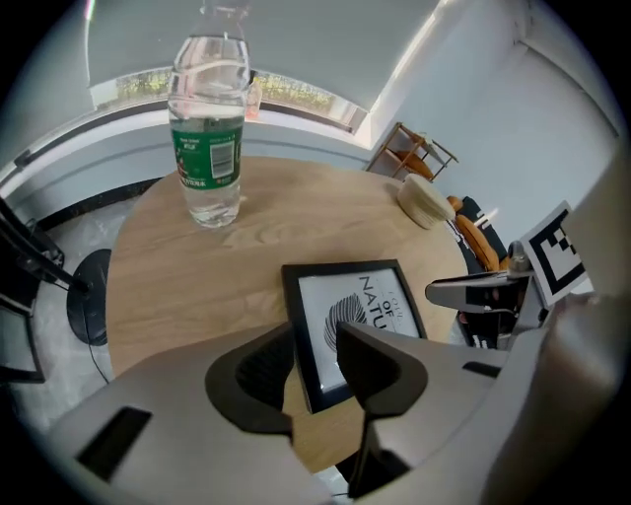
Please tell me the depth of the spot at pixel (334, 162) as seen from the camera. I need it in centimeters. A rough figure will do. 110 cm.
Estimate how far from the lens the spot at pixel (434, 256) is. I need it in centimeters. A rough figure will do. 36 cm.
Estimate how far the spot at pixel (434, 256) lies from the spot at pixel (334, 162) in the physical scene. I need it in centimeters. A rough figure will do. 106 cm.
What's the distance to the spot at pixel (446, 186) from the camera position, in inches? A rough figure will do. 60 in.
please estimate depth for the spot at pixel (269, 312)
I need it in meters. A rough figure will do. 0.14 m.
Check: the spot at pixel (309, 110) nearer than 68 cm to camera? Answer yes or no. No.
